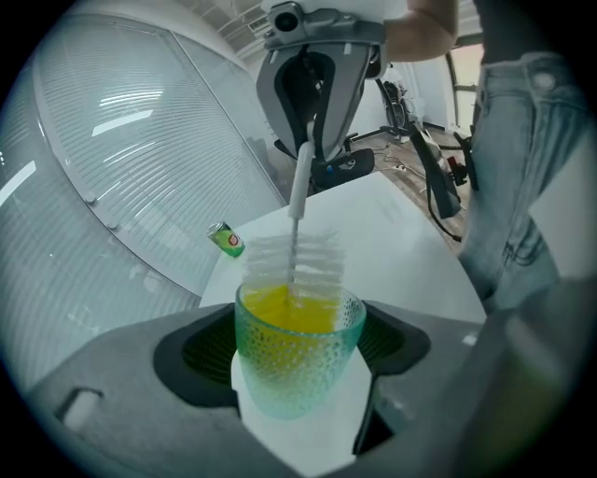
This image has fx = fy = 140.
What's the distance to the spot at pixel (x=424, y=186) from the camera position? 132.9 centimeters
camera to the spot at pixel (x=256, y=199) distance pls 99.9 centimeters
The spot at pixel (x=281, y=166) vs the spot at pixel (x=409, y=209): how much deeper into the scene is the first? 157.1 centimeters
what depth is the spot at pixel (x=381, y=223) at 27.6 centimeters
